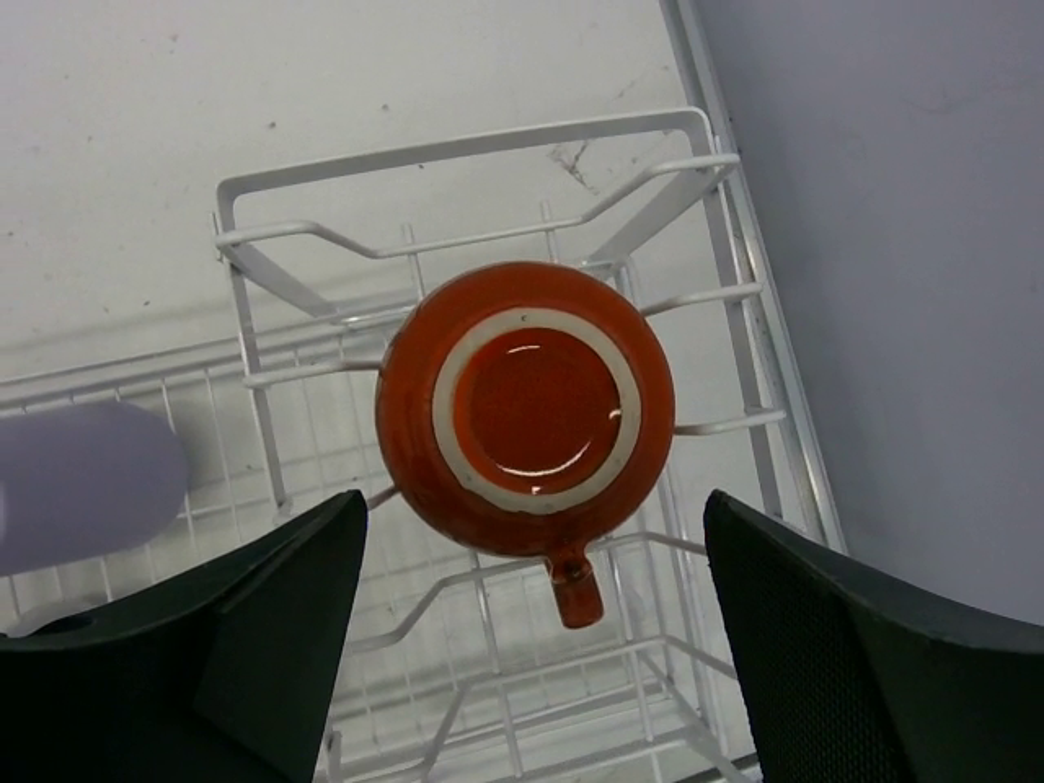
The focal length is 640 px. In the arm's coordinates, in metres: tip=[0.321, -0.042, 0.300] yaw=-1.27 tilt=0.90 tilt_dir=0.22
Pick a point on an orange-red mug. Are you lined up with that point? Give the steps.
Orange-red mug: at (527, 406)
Spot straight below the gripper: (525, 475)
Offset right in the picture: about 0.000 m
Offset up in the picture: about 0.018 m
Picture right, in the arm's axes = (cos(yaw), sin(yaw)) = (cos(-1.27), sin(-1.27)) = (0.296, -0.955)
Picture up, in the arm's axes = (-sin(yaw), cos(yaw)) = (0.955, 0.296)
Move = offset right * picture right + offset up * picture up = 0.000 * (0.296, -0.955) + 0.018 * (0.955, 0.296) = (0.017, 0.005) m
Goal = tip + move = (0.321, -0.042) + (0.017, 0.005) = (0.338, -0.037) m
Distance to move = sqrt(0.017^2 + 0.005^2) = 0.018 m
Lined up (within 0.02 m)? 0.018 < 0.02, so yes
